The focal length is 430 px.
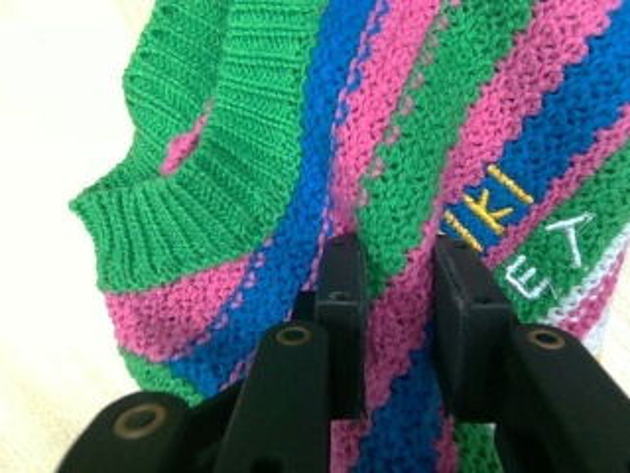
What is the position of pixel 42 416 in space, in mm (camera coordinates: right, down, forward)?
(-72, 48, 120)

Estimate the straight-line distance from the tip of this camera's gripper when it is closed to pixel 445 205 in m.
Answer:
0.03

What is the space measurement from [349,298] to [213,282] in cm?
3.5

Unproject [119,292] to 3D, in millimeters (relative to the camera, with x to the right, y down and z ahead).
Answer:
(-41, 12, 93)

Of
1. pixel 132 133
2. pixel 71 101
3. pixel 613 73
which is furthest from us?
pixel 71 101

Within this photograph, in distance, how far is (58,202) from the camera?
0.12 meters

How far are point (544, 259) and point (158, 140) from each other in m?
0.09

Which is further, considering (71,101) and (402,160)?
(71,101)

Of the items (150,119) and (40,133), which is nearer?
(150,119)

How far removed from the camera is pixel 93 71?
12.2 centimetres

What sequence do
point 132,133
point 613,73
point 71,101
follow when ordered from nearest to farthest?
point 613,73, point 132,133, point 71,101

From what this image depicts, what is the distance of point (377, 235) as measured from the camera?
3.44 inches

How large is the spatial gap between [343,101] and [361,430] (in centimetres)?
6.8

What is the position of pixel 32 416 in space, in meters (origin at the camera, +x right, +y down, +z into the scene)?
(-0.075, 0.048, 0.120)

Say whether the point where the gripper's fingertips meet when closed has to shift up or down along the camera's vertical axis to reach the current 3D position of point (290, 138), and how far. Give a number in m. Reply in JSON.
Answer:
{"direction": "up", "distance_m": 0.028}

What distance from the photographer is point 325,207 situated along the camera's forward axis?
0.308ft

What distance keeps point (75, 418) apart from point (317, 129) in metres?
0.10

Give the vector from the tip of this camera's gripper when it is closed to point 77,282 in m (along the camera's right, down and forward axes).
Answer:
(-0.082, 0.006, 0.009)

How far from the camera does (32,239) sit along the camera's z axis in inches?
4.80

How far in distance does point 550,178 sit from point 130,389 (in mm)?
114

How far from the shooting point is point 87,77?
0.401 ft

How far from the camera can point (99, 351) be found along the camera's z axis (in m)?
0.12

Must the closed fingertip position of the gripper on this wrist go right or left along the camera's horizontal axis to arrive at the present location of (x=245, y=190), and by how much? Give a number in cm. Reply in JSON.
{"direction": "left", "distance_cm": 3.3}

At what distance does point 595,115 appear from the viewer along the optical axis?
8.0cm

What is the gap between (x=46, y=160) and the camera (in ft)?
0.40

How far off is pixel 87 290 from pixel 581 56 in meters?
0.13

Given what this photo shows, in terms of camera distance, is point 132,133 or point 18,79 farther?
point 18,79
